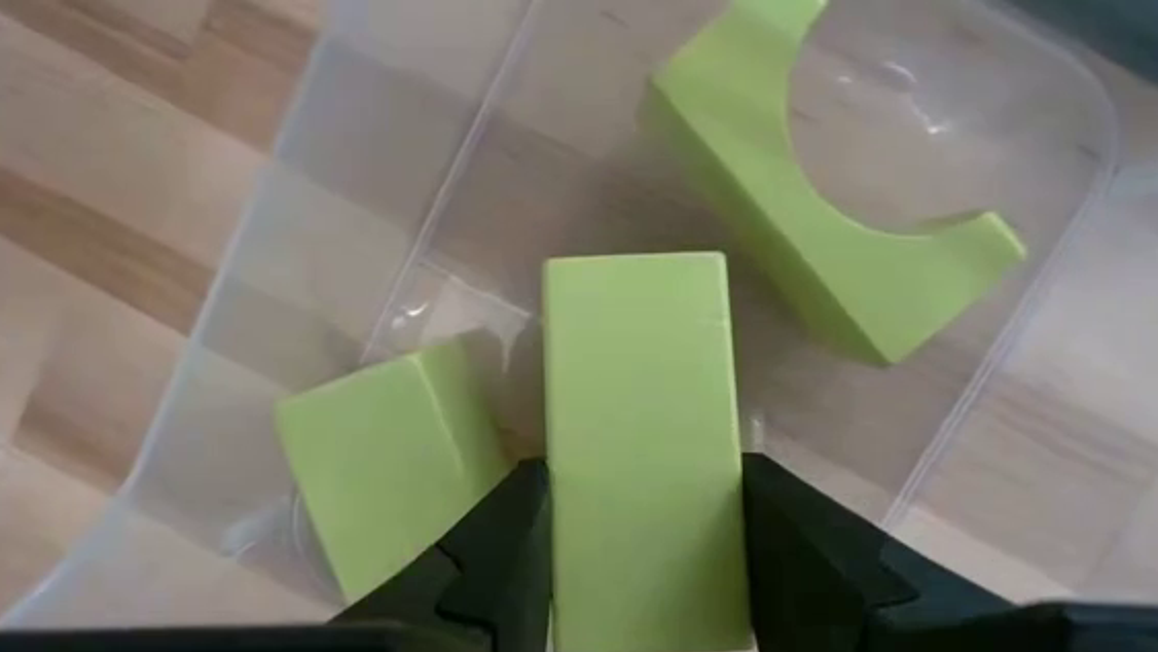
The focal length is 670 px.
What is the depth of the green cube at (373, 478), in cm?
11.8
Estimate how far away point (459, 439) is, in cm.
11.6
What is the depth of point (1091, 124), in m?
0.135
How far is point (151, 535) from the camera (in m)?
0.159
